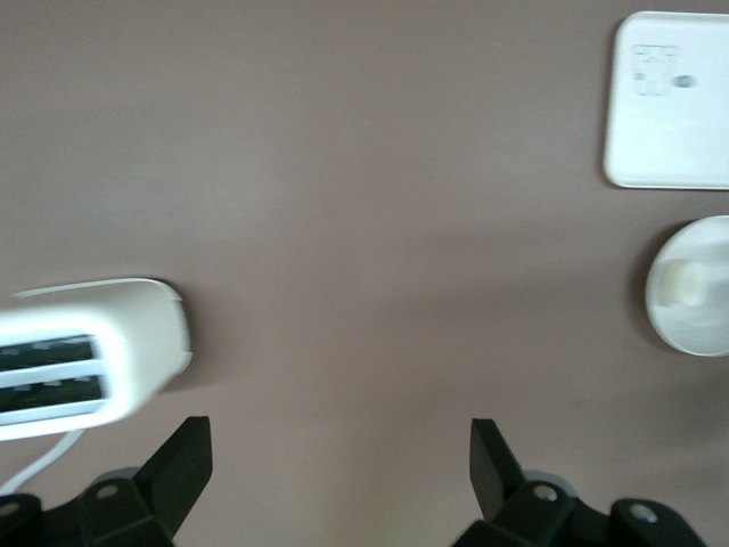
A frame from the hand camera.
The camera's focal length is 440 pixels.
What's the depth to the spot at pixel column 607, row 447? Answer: Depth: 66.3 cm.
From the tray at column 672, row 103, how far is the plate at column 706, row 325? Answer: Around 31.7 cm.
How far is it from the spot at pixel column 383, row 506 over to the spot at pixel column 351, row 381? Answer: It's about 20.1 cm.
